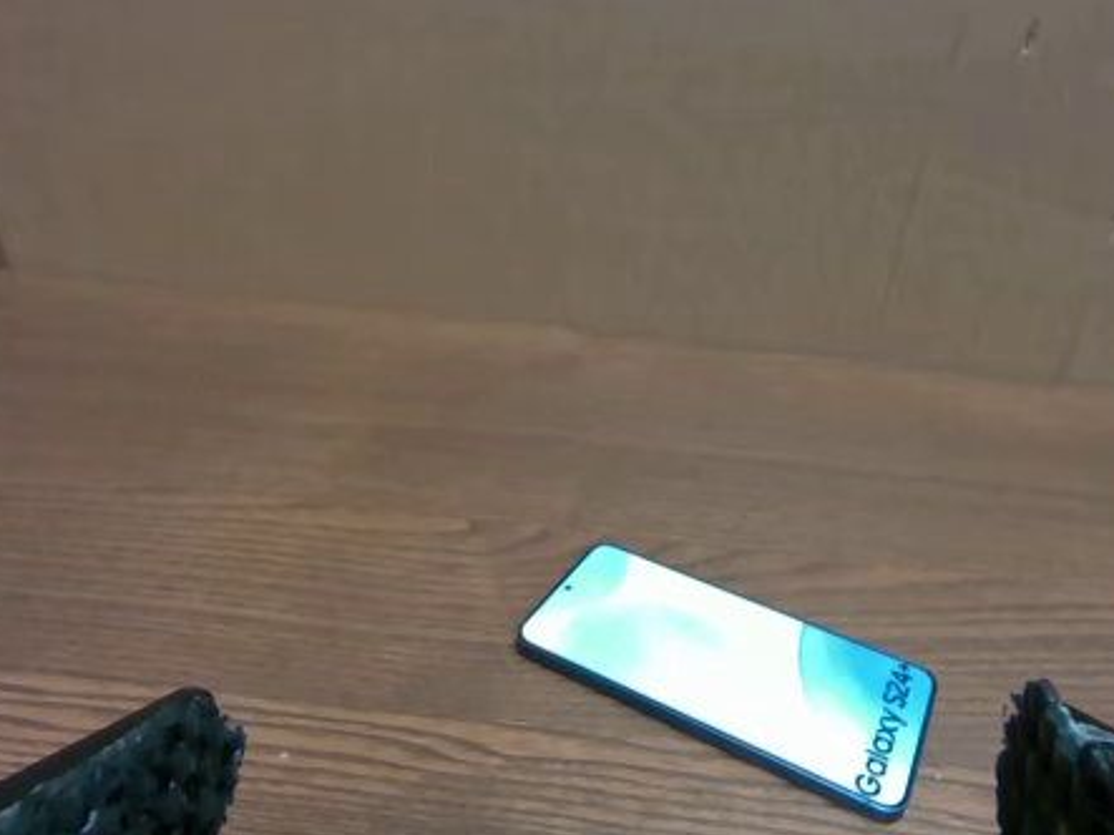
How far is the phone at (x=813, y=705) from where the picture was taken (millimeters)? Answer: 312 millimeters
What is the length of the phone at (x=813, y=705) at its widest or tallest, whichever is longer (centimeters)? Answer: 15.7 centimeters
